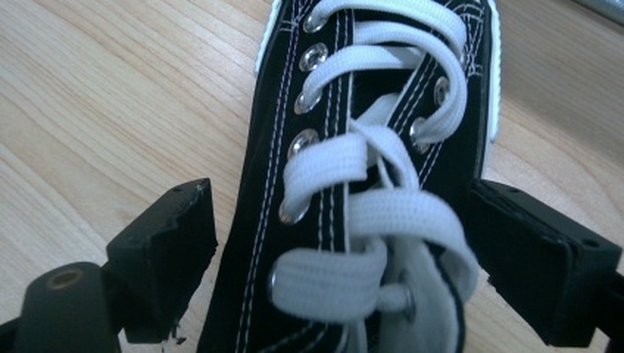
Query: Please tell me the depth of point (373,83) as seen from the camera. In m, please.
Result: 0.09
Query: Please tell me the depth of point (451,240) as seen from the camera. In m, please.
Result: 0.06
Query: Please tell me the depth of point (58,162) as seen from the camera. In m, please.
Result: 0.15
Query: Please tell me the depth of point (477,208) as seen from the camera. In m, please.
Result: 0.08
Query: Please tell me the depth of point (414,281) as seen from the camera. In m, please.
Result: 0.06
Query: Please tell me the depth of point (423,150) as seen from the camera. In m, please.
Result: 0.09
